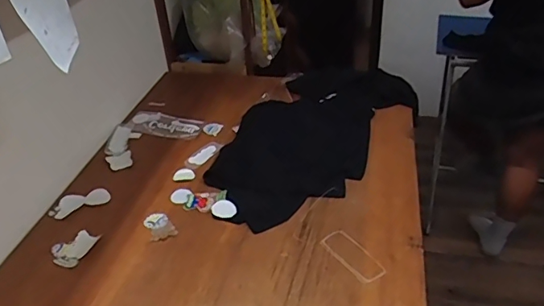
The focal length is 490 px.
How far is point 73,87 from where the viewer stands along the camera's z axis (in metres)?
1.349

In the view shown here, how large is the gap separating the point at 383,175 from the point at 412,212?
0.150 m

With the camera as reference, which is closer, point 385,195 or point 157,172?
point 385,195

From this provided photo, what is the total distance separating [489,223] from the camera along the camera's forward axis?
6.974 ft

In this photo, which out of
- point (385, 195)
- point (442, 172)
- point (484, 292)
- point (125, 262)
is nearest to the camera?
point (125, 262)

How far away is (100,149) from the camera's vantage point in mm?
1402

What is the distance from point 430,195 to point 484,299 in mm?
610

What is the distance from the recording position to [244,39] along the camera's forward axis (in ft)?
5.567

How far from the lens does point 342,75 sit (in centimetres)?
159.0

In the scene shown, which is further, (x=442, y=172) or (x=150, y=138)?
(x=442, y=172)

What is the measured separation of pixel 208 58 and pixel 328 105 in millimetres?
540

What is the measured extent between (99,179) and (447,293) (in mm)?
1415

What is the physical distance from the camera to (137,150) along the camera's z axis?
139.7 centimetres

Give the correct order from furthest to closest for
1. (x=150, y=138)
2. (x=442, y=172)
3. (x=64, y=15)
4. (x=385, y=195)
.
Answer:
(x=442, y=172) → (x=150, y=138) → (x=385, y=195) → (x=64, y=15)

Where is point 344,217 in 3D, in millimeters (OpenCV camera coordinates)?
(167, 150, 1126)

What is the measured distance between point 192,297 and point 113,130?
0.707 metres

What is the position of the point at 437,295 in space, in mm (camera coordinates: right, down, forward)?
(659, 570, 1942)

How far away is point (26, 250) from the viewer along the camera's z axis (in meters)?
1.113

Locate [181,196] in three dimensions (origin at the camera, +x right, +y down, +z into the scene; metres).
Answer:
(-0.226, 0.109, 1.214)

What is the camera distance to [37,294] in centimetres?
100.3

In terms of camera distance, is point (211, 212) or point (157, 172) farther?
point (157, 172)

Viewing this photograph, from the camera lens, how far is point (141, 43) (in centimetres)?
167.3

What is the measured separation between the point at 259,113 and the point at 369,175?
42.4 cm
